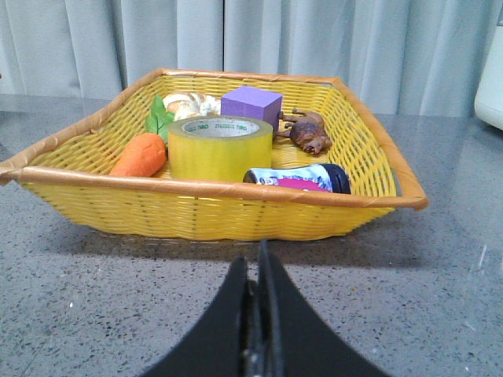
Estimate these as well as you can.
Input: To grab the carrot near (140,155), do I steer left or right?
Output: Confirmed: left.
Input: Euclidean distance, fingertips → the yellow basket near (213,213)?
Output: Approximately 15.2 centimeters.
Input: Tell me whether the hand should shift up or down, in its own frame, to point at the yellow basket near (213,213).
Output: Move down.
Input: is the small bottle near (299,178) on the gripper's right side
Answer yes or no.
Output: Yes.
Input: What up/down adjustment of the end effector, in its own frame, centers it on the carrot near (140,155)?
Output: It's 4.0 centimeters down in the gripper's frame.
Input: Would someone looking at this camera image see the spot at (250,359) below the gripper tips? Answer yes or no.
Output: Yes.
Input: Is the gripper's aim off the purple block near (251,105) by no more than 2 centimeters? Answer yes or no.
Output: Yes.
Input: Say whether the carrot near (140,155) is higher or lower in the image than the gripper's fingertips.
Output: The carrot near (140,155) is higher in the image.
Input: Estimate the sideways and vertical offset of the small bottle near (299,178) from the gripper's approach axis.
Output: It's 3.4 centimeters right and 3.3 centimeters down.
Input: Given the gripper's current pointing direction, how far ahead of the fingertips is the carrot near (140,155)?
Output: Something like 26.1 centimeters.
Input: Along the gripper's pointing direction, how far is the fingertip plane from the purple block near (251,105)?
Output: 36.8 centimeters or so.
